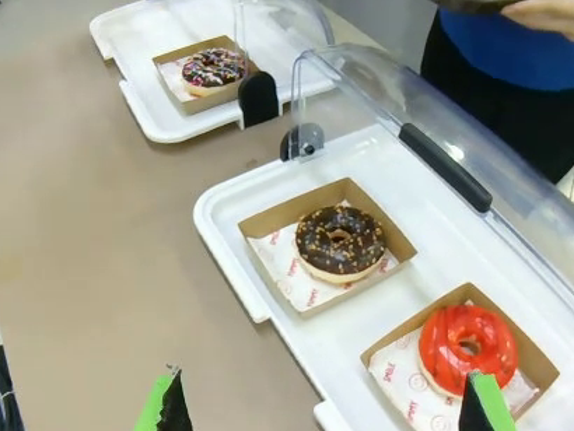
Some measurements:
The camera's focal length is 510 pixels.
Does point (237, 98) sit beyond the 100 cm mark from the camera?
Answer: no
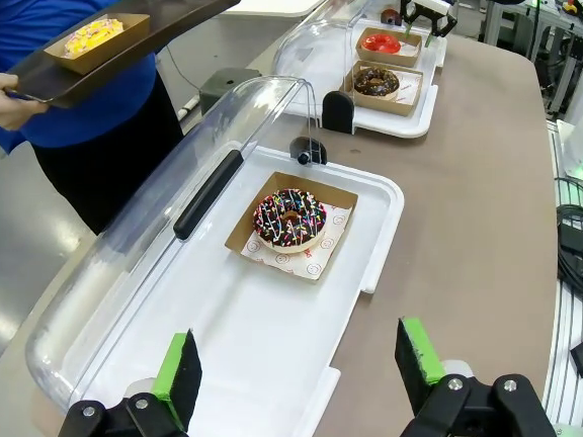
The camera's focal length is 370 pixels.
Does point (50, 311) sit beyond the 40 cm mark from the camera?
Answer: no
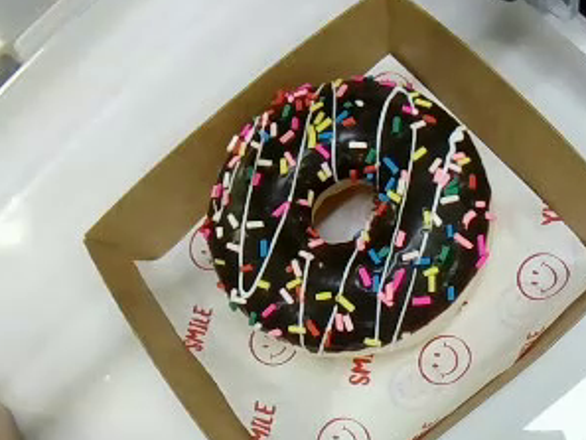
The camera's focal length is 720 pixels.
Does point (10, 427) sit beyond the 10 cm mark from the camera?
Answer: yes
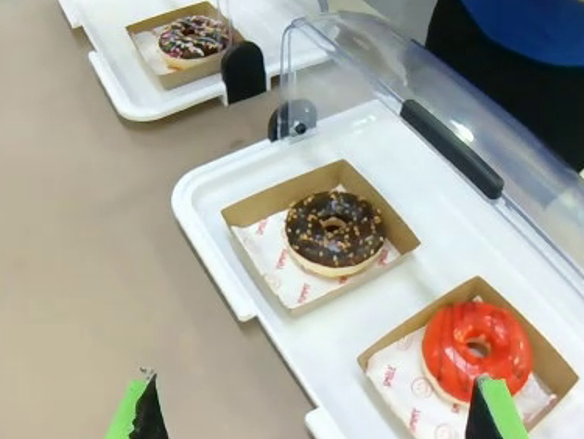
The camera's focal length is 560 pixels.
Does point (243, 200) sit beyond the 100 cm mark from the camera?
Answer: no
